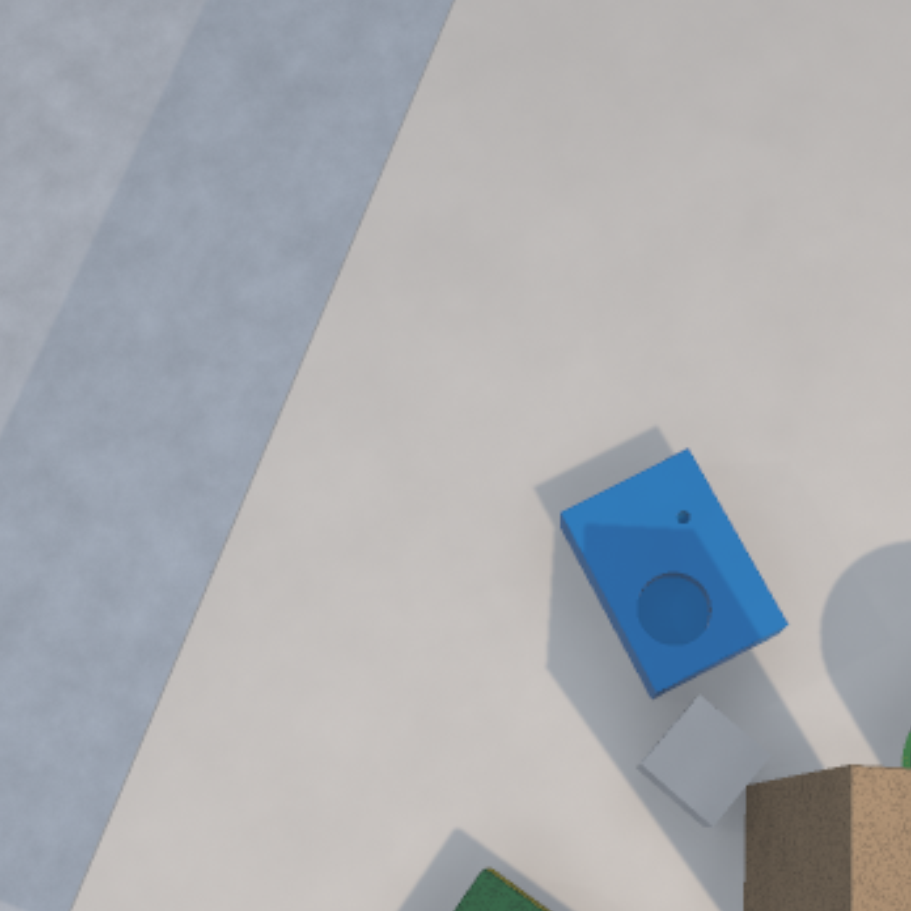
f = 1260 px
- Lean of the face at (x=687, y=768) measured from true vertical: 90 degrees
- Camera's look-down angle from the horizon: 73 degrees
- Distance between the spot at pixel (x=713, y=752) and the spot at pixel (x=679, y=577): 3 in
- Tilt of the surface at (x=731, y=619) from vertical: 90 degrees
